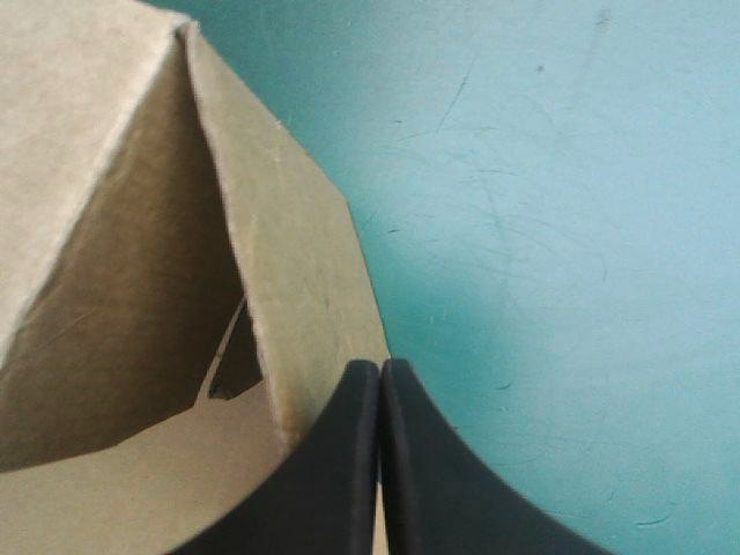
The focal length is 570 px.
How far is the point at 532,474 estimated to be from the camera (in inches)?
10.71

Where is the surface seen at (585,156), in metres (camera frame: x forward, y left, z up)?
(0.277, -0.104, 0.045)

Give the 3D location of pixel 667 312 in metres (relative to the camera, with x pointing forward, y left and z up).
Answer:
(0.269, -0.139, -0.029)

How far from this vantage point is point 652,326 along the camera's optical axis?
10.60 inches

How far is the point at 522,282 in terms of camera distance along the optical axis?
0.908 ft

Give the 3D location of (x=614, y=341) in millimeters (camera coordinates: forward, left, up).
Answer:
(271, -116, -43)

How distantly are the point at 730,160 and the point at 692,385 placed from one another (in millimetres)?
106

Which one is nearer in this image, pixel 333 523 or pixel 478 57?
pixel 333 523

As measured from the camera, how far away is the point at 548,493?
271 mm

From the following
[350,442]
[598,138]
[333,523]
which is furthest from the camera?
[598,138]

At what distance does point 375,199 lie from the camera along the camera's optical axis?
288mm

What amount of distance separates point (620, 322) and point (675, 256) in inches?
1.58

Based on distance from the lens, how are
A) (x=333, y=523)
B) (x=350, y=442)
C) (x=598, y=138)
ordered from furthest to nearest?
(x=598, y=138) → (x=350, y=442) → (x=333, y=523)

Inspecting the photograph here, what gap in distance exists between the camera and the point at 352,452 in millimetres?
83

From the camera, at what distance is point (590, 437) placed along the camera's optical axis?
0.270 m

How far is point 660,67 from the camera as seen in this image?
0.901 feet

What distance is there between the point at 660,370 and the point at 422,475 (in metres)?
0.232

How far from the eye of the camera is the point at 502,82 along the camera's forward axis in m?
0.284

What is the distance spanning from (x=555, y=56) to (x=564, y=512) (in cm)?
21.8

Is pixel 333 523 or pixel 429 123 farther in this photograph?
pixel 429 123

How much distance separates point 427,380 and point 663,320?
114 mm

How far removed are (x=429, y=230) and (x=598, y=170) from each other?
8.5cm

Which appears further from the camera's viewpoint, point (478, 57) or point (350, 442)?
point (478, 57)
